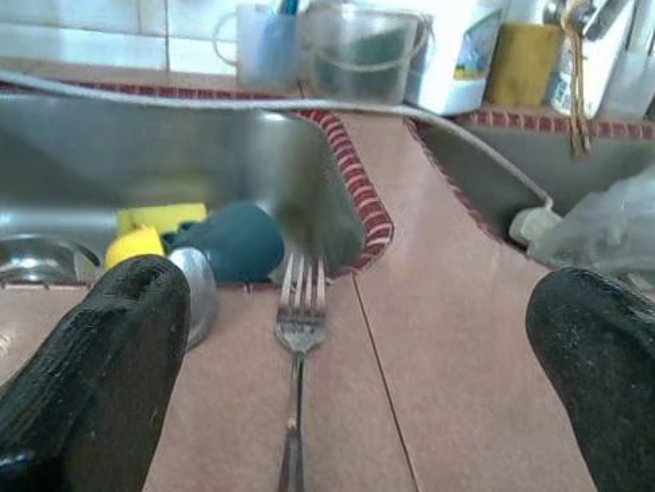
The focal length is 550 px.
Query: Tell me how far into the scene the steel fork seen at column 295, row 399 sits, measured from the camera. [cm]
Result: 22.1
Query: How far off is the point at column 446, row 233 from whoever took this picture, in cm?
Result: 36.0
Query: Compute the norm of the vector from the point at column 446, row 233 to the steel fork seen at column 295, row 399. [cm]
Result: 18.1
Query: How much deeper does the point at column 203, row 23 sit in the image than the point at column 264, row 345, in cm?
Result: 34.1
Query: Distance from camera to the point at column 370, row 112 minus distance to the point at column 401, row 446: what is it, in cm?
Result: 34.3
Query: Depth to the point at column 351, row 295, please. [cm]
Result: 28.8
Query: how far away is the point at column 334, row 23 from the camera in this shot
[cm]
Result: 50.7
